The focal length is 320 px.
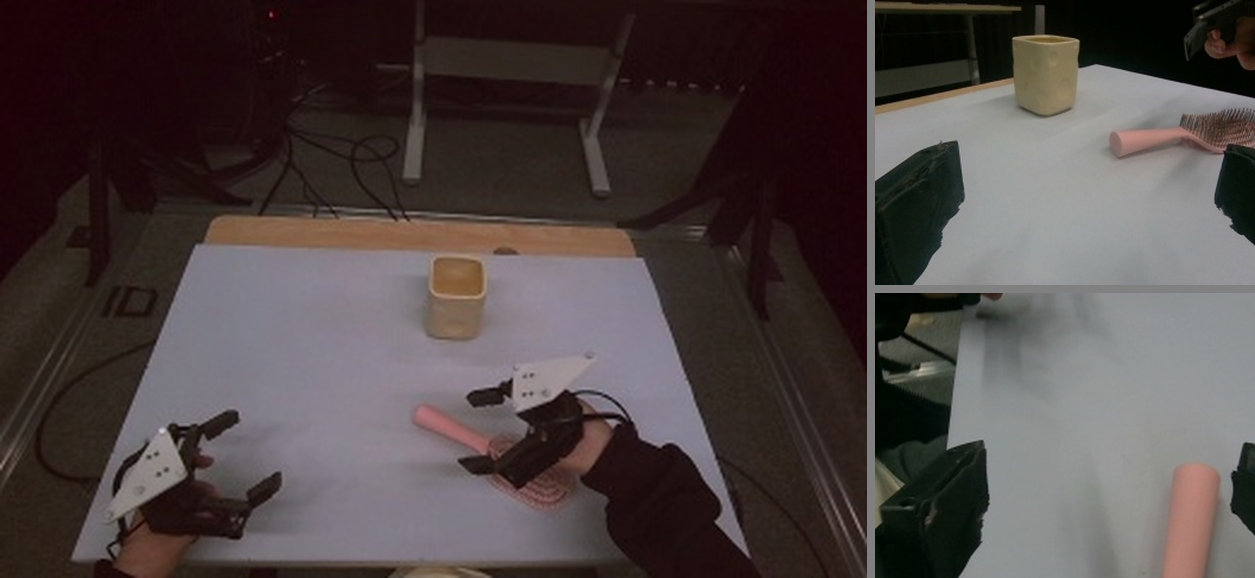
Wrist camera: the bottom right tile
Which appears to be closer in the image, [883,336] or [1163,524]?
[1163,524]

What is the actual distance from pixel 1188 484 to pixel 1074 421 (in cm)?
11.4

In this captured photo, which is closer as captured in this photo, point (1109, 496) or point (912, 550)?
point (912, 550)

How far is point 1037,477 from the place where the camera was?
24.3 centimetres

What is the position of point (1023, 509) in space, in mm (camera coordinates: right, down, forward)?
(-29, 53, 226)

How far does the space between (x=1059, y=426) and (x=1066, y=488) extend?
62mm

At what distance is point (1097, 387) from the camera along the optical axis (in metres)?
0.30

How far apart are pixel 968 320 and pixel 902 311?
72 millimetres

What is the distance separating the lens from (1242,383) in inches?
11.29

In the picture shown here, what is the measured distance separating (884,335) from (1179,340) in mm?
322

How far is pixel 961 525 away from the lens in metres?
0.08

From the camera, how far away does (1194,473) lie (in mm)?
199

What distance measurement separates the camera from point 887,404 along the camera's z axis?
0.35m

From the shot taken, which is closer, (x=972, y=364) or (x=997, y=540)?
(x=997, y=540)

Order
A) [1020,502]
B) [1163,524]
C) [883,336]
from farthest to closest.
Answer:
[883,336], [1020,502], [1163,524]

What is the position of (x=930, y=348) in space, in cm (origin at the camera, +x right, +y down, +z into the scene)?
(-58.9, -38.2, 142.6)

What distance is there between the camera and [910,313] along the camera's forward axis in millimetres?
384

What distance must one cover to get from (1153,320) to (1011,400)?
0.19 meters

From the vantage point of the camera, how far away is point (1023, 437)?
10.59 inches

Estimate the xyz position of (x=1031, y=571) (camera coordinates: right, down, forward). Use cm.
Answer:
(-2.1, 8.5, 19.9)

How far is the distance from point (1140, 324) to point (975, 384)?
19.2 cm

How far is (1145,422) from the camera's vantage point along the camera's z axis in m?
0.27

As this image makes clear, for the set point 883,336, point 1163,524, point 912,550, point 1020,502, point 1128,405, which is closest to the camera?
point 912,550
